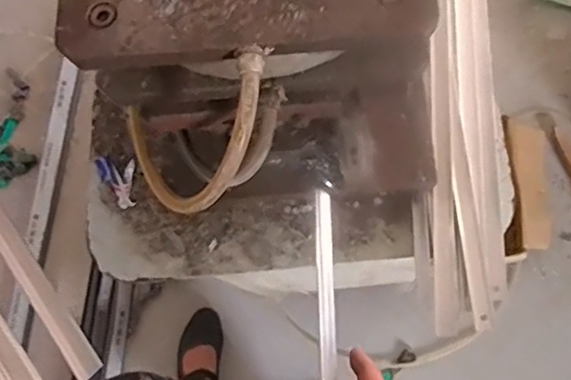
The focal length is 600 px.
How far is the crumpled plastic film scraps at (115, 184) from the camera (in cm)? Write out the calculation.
Edge pixels: (130, 160), (130, 208)
Physical span ≈ 4.8 cm
Apparent span = 208 - 160 = 48 px
Depth = focal length × physical span / apparent span = 600 × 4.8 / 48 = 60.0 cm
